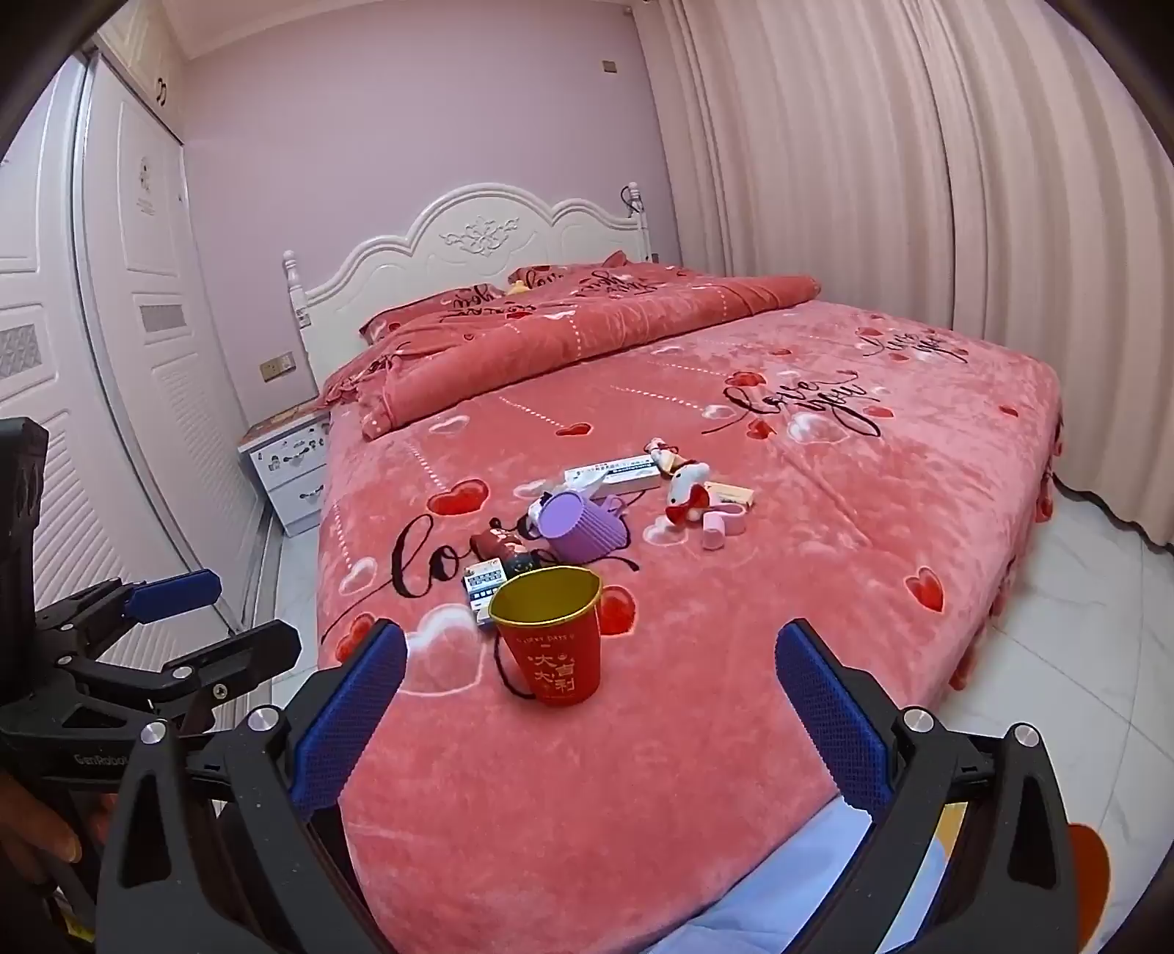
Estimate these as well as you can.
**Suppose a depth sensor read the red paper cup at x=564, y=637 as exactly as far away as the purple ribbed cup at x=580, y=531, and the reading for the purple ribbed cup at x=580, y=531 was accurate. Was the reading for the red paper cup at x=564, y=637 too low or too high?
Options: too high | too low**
too high

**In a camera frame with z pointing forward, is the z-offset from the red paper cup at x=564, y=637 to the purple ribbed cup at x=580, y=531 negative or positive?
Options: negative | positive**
positive

